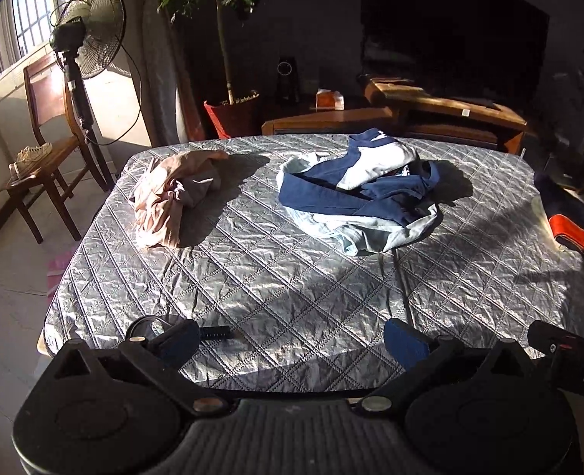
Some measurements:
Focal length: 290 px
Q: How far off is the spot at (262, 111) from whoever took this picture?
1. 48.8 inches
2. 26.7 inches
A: 1. 48.8 inches
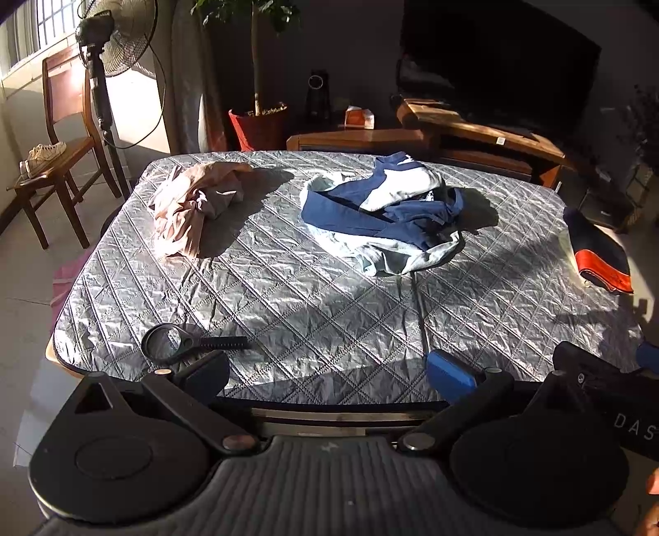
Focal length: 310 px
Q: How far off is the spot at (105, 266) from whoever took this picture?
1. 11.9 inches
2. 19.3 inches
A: 2. 19.3 inches
